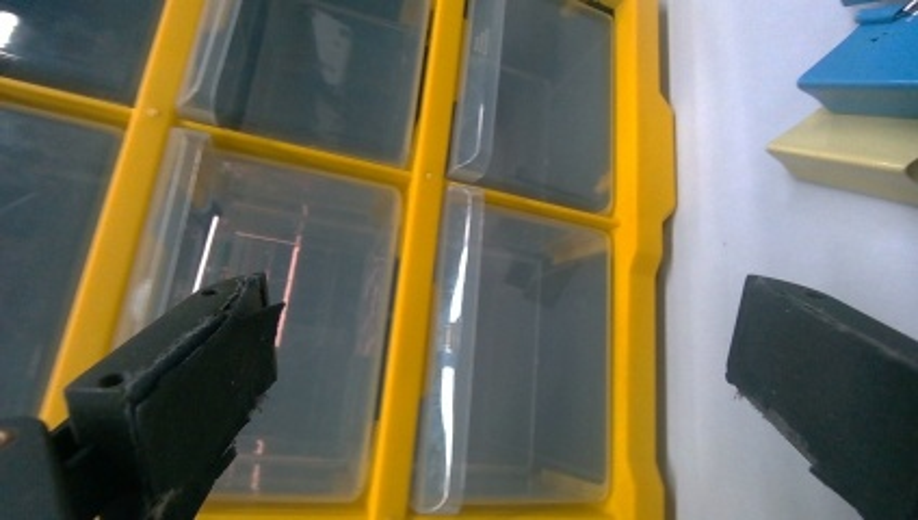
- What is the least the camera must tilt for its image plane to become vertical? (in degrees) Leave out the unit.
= 19
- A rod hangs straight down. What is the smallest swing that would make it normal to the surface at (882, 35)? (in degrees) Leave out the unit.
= 29
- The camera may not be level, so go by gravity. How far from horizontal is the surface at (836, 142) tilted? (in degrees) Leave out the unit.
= 27
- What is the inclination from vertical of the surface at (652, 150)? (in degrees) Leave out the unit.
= 1
